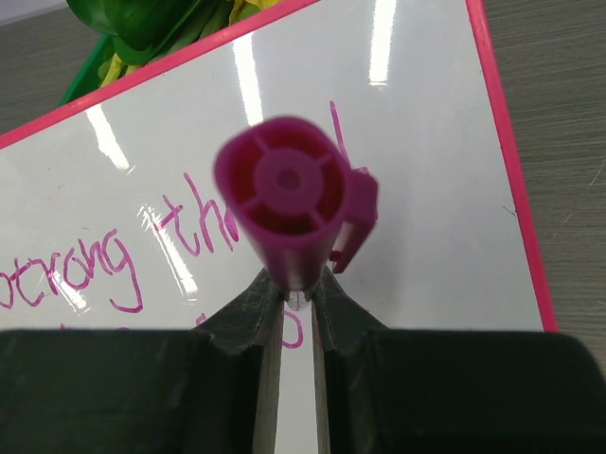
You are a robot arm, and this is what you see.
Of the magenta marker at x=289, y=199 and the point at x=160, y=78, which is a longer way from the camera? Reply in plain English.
The point at x=160, y=78 is the farther one.
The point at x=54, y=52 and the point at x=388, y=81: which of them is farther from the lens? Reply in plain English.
The point at x=54, y=52 sits farther back.
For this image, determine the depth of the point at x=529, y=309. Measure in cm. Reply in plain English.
About 17.3 cm.
